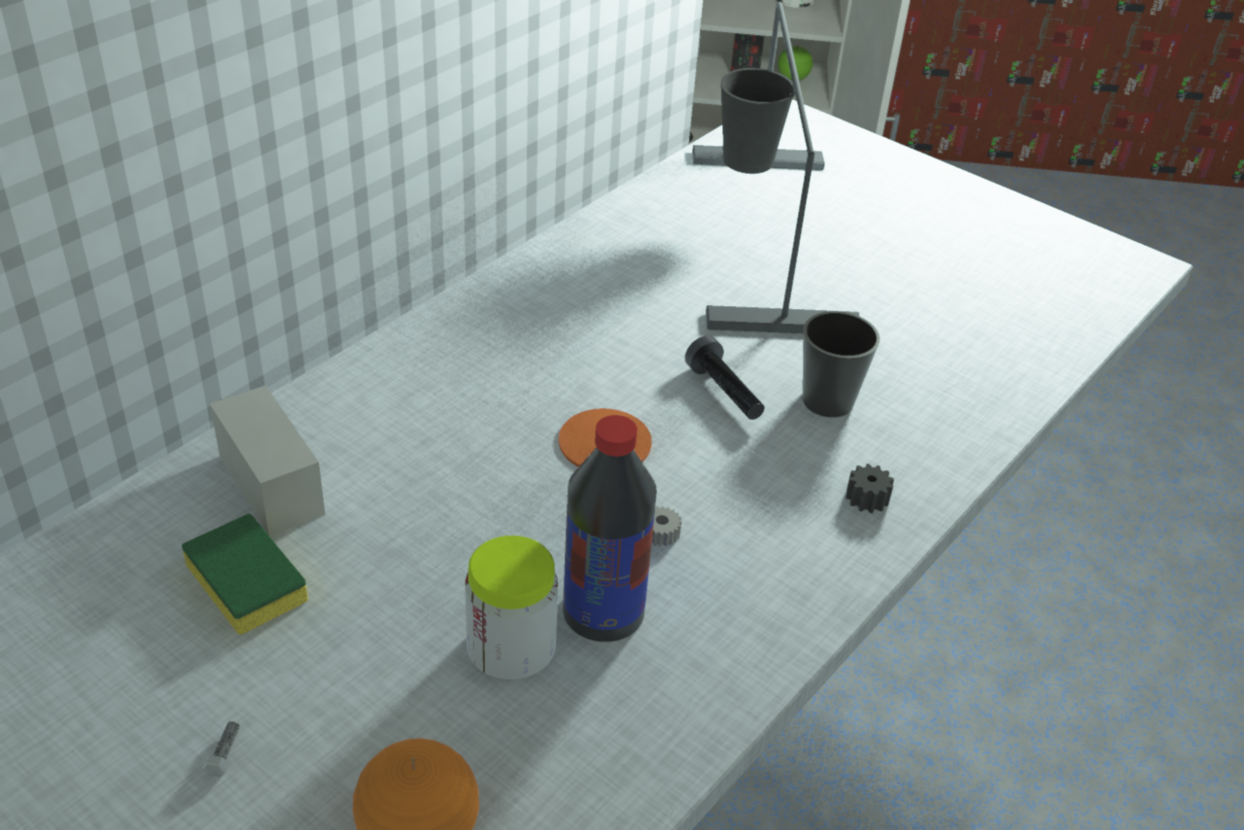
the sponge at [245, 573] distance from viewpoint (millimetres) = 1077
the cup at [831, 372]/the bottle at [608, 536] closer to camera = bottle
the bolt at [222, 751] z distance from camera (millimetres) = 968
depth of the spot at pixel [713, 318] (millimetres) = 1390
